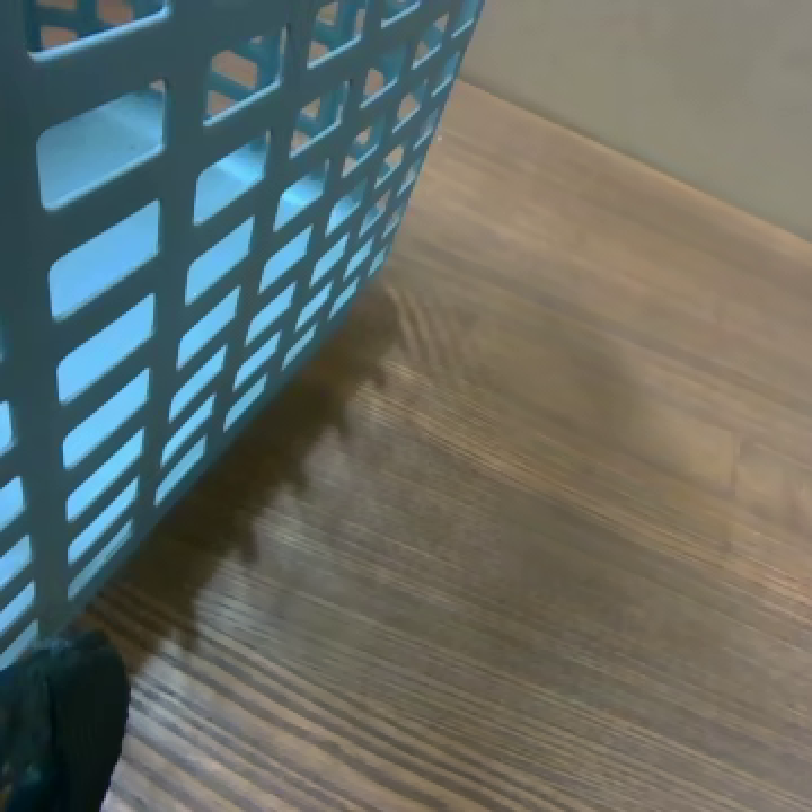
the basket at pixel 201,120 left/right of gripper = left
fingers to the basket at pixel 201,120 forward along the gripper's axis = 0.07 meters
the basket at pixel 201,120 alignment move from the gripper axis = 0.05 meters to the left, then 0.06 meters up
